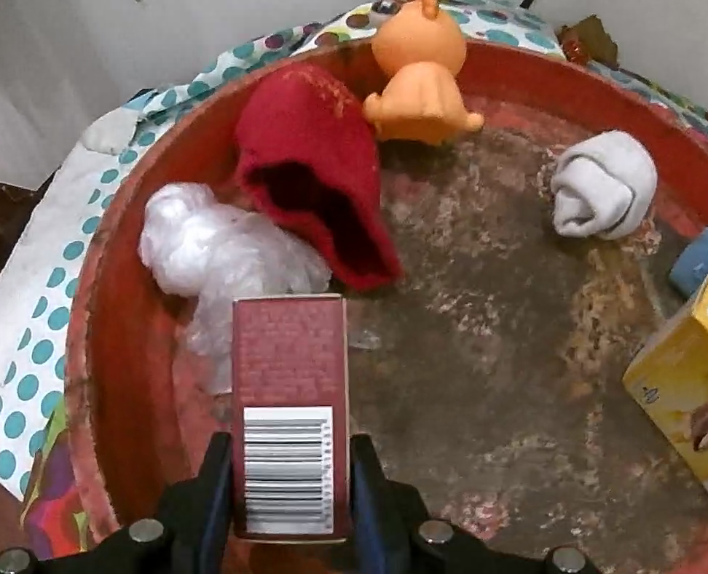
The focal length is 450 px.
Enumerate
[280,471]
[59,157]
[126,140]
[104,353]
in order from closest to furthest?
1. [280,471]
2. [104,353]
3. [126,140]
4. [59,157]

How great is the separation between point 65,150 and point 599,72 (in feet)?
3.068

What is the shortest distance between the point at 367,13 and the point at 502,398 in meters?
0.298

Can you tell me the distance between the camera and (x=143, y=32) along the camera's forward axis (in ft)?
1.593

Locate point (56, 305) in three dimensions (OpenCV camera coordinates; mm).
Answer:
(-268, 12, 341)

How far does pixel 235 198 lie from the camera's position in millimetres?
196

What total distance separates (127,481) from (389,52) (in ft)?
0.658

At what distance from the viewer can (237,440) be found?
0.102 meters

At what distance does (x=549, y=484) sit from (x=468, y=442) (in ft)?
0.109

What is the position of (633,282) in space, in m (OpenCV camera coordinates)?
(0.132, -0.005, 0.181)

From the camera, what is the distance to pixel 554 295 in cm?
17.5

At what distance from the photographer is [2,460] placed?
25.2 centimetres

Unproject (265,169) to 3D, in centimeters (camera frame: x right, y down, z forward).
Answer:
(-2.6, -3.6, 13.0)

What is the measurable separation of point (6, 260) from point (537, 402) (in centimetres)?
49.4

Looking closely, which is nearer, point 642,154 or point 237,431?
point 237,431

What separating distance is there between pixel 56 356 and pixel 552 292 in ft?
1.187

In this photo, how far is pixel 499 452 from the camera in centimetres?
13.7

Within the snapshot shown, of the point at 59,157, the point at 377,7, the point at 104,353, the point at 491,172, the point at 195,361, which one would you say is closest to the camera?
the point at 104,353

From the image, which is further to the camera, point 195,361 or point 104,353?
point 195,361

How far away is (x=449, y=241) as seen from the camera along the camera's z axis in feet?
0.619

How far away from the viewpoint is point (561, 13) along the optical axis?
0.320 meters

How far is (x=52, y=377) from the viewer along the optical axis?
0.981 ft

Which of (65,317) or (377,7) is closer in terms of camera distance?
(377,7)
